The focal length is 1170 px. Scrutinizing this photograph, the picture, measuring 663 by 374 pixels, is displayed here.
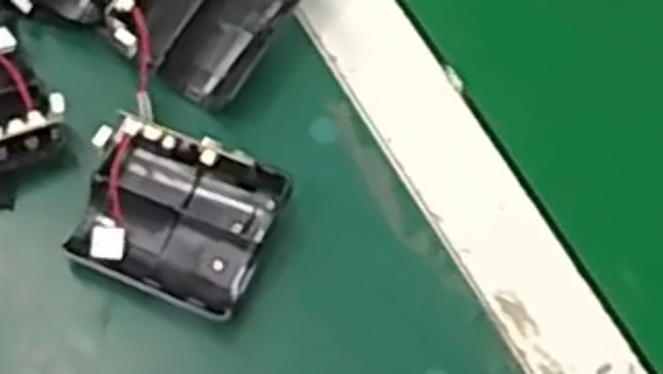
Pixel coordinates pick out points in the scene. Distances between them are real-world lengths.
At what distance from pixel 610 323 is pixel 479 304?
0.055 metres

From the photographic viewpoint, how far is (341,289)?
1.645 ft

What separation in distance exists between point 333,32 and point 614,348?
0.595ft

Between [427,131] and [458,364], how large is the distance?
105 mm

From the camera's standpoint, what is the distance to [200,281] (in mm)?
484

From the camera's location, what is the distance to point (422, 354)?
0.492 meters

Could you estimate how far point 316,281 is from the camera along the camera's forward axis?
503 millimetres

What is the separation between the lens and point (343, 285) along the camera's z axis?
1.647ft

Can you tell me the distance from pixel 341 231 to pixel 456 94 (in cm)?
8.7

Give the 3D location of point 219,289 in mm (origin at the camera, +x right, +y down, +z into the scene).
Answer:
(-46, 43, 483)

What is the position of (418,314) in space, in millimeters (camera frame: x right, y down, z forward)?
(36, 53, 498)

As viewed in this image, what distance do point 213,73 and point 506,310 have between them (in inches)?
6.32

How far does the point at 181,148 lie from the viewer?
0.477 meters

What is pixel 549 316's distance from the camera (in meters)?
0.504

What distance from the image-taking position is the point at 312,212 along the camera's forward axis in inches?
20.06

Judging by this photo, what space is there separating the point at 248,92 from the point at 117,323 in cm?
11.6

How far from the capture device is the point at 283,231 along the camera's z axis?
50.8cm

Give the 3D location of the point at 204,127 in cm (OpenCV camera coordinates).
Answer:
(-5.5, -2.6, 50.8)
